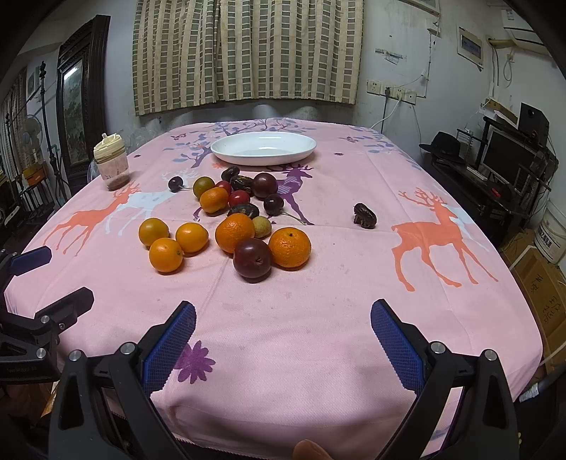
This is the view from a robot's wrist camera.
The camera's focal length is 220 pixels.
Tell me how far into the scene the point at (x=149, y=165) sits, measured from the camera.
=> Around 0.476 metres.
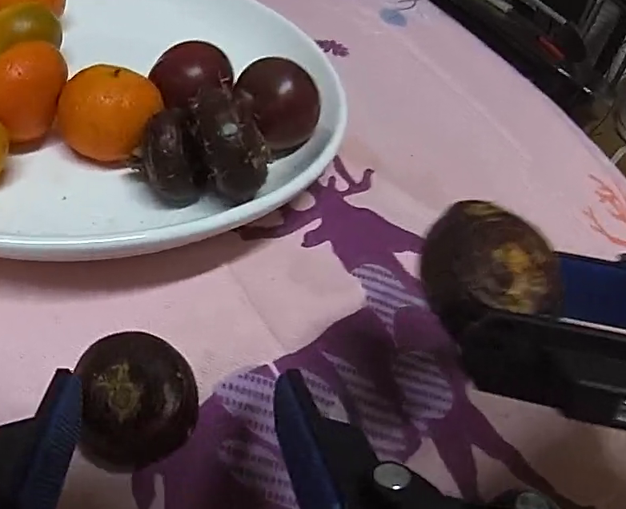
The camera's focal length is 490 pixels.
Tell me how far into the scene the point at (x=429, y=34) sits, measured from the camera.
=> Around 0.407 metres.
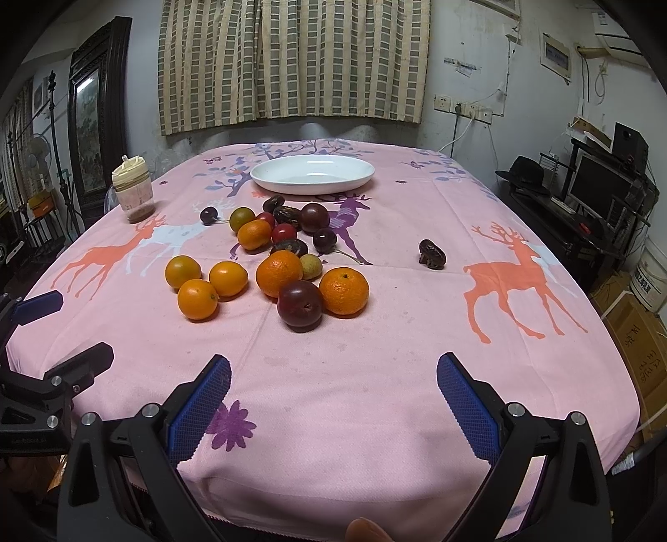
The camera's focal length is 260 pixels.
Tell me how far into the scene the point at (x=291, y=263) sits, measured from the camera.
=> Around 0.224 metres.
